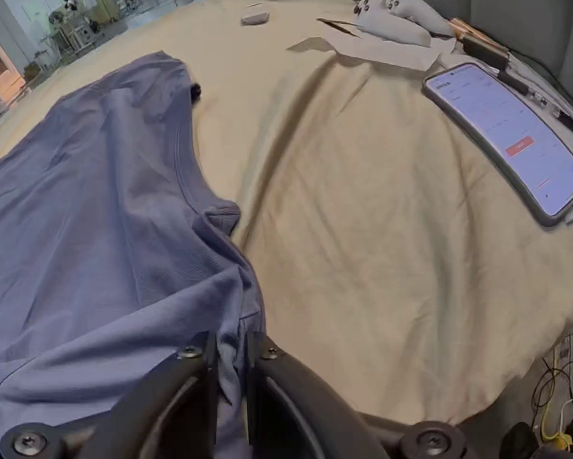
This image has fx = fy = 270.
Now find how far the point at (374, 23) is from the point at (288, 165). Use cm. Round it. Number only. 27
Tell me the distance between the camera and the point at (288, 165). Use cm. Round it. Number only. 18
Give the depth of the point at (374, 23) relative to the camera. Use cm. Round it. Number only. 28
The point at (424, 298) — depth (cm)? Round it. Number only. 12
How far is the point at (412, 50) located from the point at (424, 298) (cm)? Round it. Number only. 27
